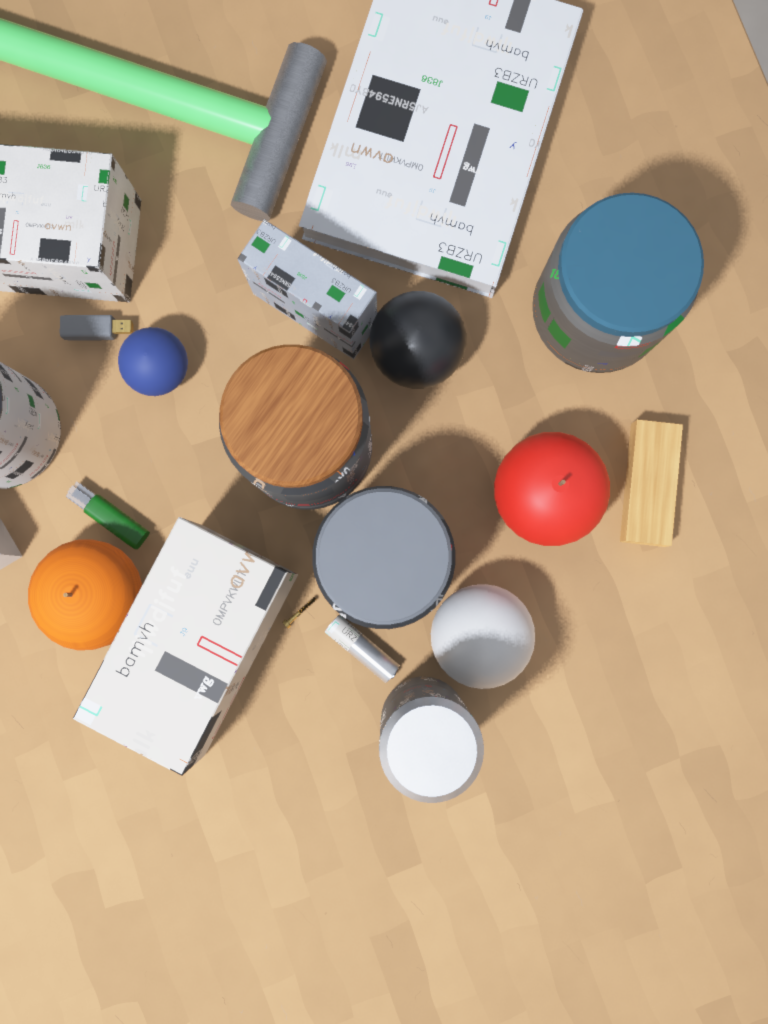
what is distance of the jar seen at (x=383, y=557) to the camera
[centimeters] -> 57.2 cm
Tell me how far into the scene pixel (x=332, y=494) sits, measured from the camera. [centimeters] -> 60.8 cm
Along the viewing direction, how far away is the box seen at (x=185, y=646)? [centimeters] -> 59.1 cm
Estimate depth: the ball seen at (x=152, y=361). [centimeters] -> 63.5 cm
